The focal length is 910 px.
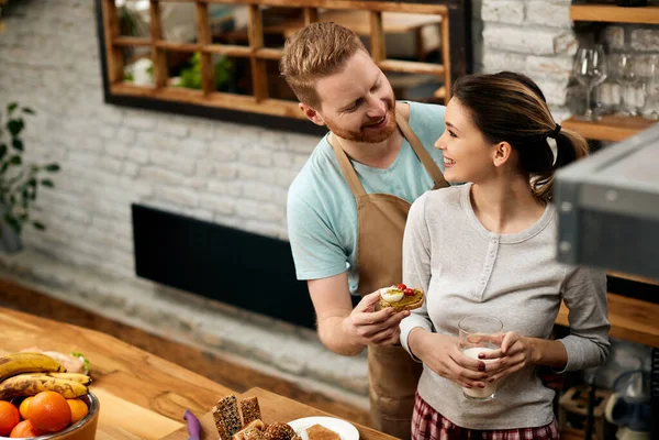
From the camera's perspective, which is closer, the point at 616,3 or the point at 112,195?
the point at 616,3

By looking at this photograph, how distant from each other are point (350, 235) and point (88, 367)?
864 millimetres

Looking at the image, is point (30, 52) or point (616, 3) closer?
point (616, 3)

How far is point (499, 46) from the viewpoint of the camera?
3.38 meters

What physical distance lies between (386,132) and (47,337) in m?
1.32

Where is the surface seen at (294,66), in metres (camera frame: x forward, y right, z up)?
(2.30, -0.09, 0.39)

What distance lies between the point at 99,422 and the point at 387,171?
0.99 m

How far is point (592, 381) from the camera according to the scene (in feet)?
10.4

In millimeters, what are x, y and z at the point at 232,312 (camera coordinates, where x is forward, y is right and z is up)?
(4828, -514, -491)

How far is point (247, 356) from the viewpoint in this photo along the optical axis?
15.3 ft

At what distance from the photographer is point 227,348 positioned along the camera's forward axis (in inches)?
187

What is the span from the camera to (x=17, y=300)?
18.2ft

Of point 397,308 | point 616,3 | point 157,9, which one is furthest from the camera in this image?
point 157,9

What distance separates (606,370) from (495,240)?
5.51 feet

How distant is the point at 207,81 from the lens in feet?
14.7

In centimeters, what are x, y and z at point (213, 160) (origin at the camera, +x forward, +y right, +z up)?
(461, -58, 30)

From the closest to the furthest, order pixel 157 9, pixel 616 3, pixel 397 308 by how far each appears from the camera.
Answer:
pixel 397 308 < pixel 616 3 < pixel 157 9

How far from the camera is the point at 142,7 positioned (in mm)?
6258

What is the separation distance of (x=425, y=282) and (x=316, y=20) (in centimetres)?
208

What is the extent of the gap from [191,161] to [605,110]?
2.24 metres

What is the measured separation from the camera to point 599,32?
3.29 meters

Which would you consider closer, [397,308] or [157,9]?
[397,308]

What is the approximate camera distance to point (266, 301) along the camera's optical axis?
4520 mm
